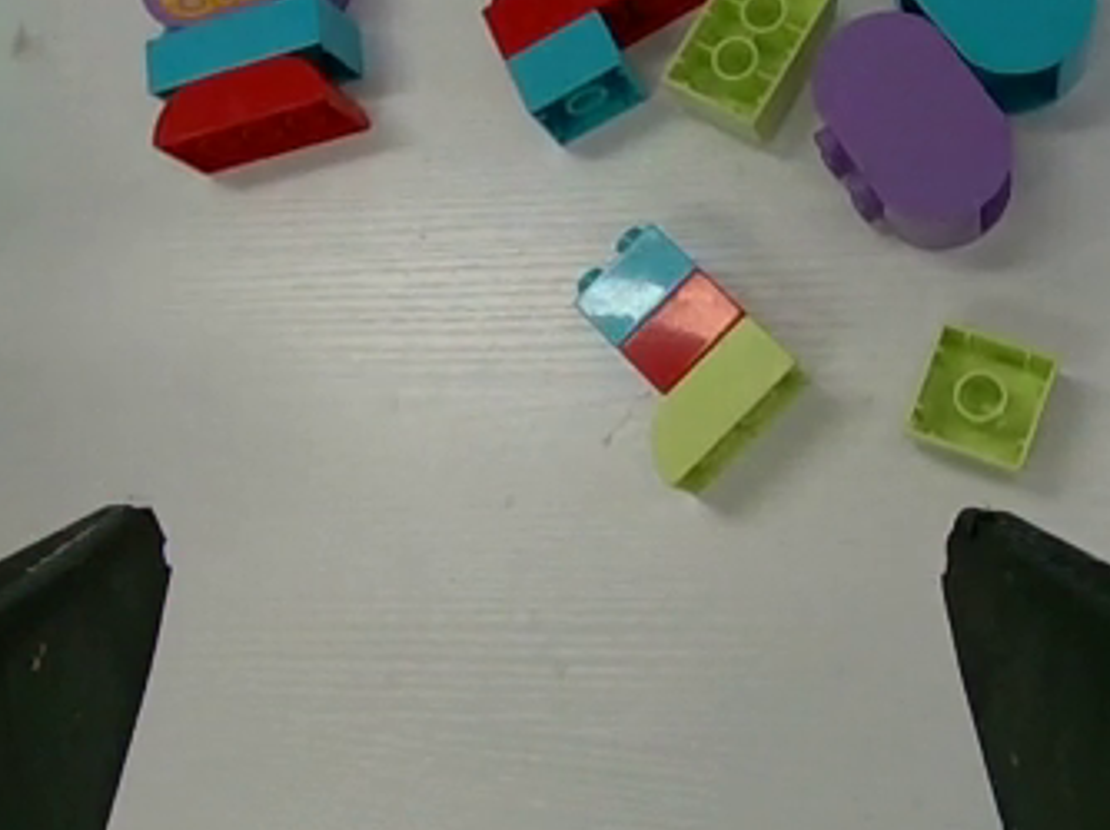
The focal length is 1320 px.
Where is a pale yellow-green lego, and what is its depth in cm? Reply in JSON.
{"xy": [746, 376], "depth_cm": 34.6}
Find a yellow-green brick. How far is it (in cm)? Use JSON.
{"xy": [739, 58], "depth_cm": 38.0}
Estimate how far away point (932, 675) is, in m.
0.347
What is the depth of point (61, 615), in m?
0.122
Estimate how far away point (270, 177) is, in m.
0.440
